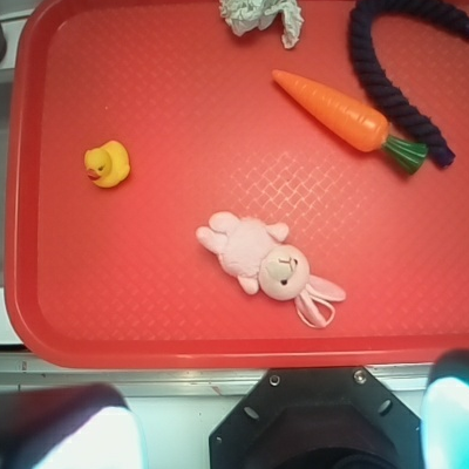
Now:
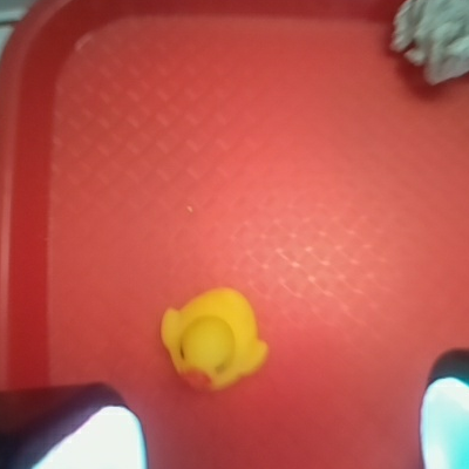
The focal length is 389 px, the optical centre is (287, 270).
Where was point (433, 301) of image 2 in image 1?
[229, 156]
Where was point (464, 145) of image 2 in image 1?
[261, 71]
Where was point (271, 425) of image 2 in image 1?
[137, 212]
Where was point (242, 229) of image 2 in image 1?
[131, 117]
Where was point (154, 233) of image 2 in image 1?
[89, 120]
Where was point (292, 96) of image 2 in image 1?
[164, 48]
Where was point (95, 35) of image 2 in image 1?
[68, 22]
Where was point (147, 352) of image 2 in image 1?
[81, 175]
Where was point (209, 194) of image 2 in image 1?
[116, 100]
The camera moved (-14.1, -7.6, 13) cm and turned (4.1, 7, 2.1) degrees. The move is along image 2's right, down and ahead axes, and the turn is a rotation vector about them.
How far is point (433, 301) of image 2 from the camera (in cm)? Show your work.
Same point in image 1: (229, 156)
Lens distortion: small
Corrected for the turn = (229, 156) rotated by (-4.1, -7, -2.1) degrees = (177, 186)
Disparity in x = 177 - 433 = -256 px
Pixels from centre = 177 - 287 = -110 px
Depth = (focal length · move right - pixels from centre · move ahead) / disparity = (389 · (-14.1) - (-110) · 13) / (-256) = (-5484.9 - (-1430)) / (-256) = -4054.9 / (-256) = 15.8 cm
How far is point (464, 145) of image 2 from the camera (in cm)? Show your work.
Same point in image 1: (261, 71)
Lens distortion: too large to triangulate
Depth ≈ 17.0 cm
